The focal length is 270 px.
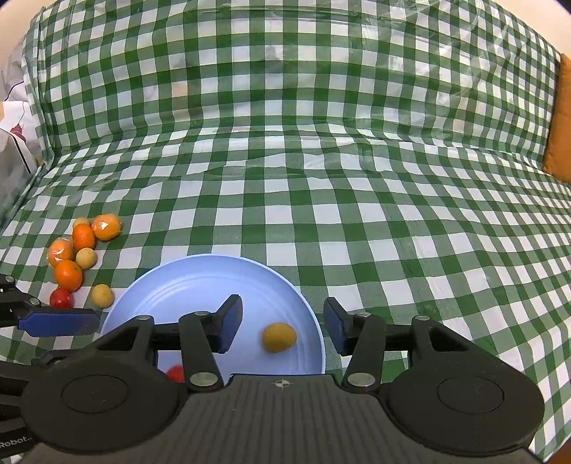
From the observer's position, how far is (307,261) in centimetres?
29.2

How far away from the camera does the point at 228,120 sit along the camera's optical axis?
0.49m

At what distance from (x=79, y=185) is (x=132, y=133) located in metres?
0.17

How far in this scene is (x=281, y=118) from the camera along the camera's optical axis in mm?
493

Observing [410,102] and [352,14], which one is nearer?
[352,14]

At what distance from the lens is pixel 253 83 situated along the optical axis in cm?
44.2

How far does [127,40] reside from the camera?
34.0 cm

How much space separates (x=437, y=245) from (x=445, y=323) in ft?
0.36

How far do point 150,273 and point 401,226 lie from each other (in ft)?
0.99

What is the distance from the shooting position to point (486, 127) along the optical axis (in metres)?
0.48

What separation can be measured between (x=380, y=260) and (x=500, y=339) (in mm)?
180

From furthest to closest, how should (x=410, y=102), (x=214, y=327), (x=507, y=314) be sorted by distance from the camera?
(x=410, y=102)
(x=507, y=314)
(x=214, y=327)

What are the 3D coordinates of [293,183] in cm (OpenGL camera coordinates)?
(1.3, 7.8, -37.1)

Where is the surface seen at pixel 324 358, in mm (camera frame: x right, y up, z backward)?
(31, -93, -192)

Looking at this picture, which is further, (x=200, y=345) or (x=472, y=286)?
(x=472, y=286)

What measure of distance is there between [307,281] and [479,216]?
0.32 meters

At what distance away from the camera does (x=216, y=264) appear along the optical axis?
0.26 meters

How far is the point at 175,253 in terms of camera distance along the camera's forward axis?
289mm

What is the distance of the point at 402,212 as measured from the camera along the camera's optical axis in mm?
341

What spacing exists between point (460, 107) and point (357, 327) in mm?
622

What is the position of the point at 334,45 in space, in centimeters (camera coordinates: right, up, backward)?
(9.5, 36.5, -40.0)

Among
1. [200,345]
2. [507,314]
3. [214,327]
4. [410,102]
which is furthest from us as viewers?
[410,102]

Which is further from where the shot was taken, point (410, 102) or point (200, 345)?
point (410, 102)
